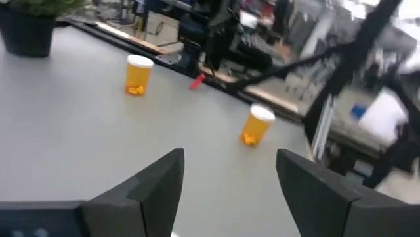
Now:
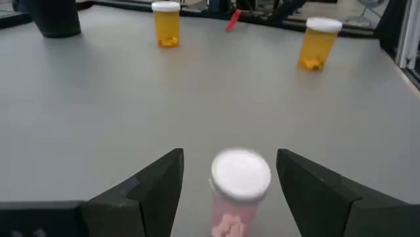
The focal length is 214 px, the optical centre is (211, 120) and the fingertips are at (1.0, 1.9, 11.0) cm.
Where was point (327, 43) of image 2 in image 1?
[262, 129]
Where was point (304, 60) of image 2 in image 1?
[244, 135]
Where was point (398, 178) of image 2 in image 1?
out of view
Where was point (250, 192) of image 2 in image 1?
out of view
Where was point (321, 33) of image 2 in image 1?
[259, 120]
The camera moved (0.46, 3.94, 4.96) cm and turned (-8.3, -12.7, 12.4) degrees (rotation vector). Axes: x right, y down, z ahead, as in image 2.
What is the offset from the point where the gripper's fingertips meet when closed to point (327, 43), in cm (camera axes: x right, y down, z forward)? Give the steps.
Same point in image 1: (262, 129)
Lens distortion: small
Without the rotation = (262, 129) rotated by (8.3, 12.7, -12.4) degrees = (314, 80)
Disparity in y = 80 - 43 = 37 px
Pixels from centre = 80 - 120 = -40 px
Depth = (focal length × move down - pixels from centre × move ahead) / disparity = (214 × 3.94 - (-40) × 4.96) / 37 = (843.16 - (-198.4)) / 37 = 1041.56 / 37 = 28.2 cm
Right of the camera ≈ 15.5 cm
Down from the camera ≈ -10.2 cm
From the fingertips = (right, down, depth) - fingertips = (15.5, -10.2, 28.2) - (1.0, 1.9, 11.0) = (14.5, -12.1, 17.2) cm
Between the fingers? no
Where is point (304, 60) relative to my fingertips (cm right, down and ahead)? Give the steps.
Same point in image 1: (244, 135)
Lens distortion: small
Without the rotation = (244, 135) rotated by (8.3, 12.7, -12.4) degrees = (294, 91)
Disparity in y = 91 - 60 = 31 px
Pixels from centre = 91 - 120 = -29 px
Depth = (focal length × move down - pixels from centre × move ahead) / disparity = (214 × 3.94 - (-29) × 4.96) / 31 = (843.16 - (-143.84)) / 31 = 987 / 31 = 31.8 cm
Right of the camera = (x - centre x) × depth / focal length = (304 - 211) × 31.8 / 214 = 13.8 cm
Down from the camera = (y - centre y) × depth / focal length = (60 - 120) × 31.8 / 214 = -8.9 cm
From the fingertips = (right, down, depth) - fingertips = (13.8, -8.9, 31.8) - (1.0, 1.9, 11.0) = (12.8, -10.8, 20.8) cm
Between the fingers? no
